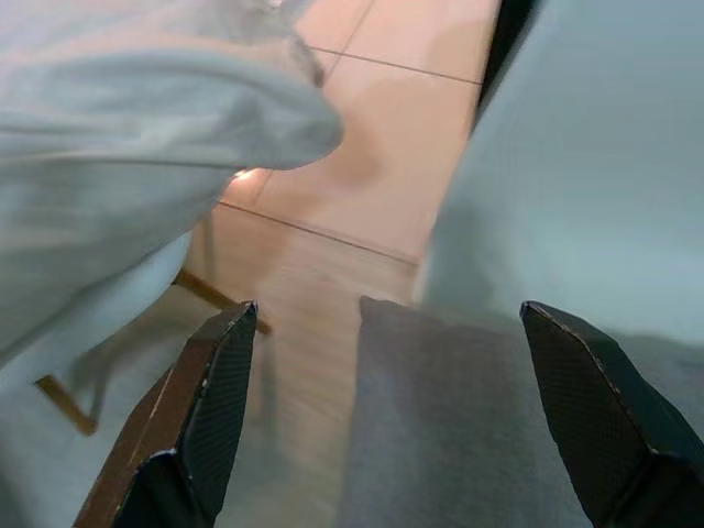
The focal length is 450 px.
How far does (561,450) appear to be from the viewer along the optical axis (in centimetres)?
9.0

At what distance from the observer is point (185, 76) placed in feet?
1.116

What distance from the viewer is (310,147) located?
421 mm

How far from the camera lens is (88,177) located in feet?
1.050

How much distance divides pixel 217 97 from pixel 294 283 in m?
0.556

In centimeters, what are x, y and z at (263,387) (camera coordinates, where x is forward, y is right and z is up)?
(81.5, -16.3, -23.6)

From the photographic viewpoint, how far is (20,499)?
0.797 meters

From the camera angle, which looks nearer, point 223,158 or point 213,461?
point 213,461

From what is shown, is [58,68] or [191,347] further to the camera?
[58,68]

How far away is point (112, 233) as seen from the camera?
0.340 meters

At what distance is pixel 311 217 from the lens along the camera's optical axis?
3.034ft

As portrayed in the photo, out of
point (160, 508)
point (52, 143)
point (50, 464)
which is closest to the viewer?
point (160, 508)

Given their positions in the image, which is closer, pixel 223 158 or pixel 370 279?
pixel 223 158

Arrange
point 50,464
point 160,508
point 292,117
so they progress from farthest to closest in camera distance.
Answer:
point 50,464 > point 292,117 > point 160,508

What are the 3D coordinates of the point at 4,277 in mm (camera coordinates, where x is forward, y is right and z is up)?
(315, -247, -13)

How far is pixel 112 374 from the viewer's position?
83.6 cm

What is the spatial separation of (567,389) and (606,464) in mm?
17

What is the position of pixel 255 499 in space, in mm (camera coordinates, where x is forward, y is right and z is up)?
(790, -172, -429)

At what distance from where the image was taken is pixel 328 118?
1.358 feet

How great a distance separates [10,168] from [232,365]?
316 mm

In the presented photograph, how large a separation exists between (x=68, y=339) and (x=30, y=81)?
0.214 metres

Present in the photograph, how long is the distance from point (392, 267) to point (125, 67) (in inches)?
24.86

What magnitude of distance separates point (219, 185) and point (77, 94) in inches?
4.60
